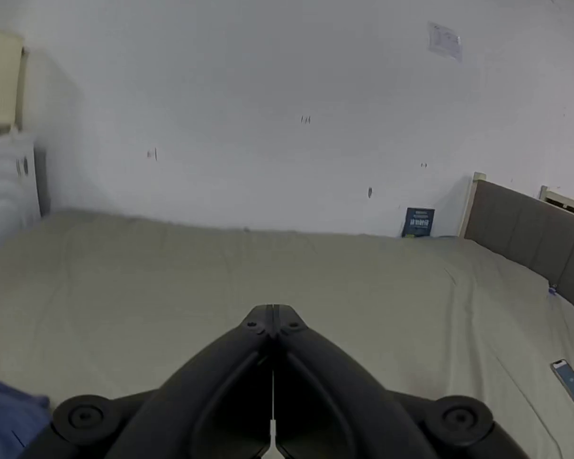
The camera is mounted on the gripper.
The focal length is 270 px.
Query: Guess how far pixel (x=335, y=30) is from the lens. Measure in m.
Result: The depth is 0.910 meters.
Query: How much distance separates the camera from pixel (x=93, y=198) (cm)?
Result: Its depth is about 105.5 centimeters.
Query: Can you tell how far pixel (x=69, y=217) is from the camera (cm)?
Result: The camera is 88.5 centimeters from pixel (x=69, y=217).
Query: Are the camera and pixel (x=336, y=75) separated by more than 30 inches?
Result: Yes
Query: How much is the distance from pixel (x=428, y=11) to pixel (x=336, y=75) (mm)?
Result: Best guess: 639 millimeters.
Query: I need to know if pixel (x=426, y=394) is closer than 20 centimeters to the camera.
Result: No
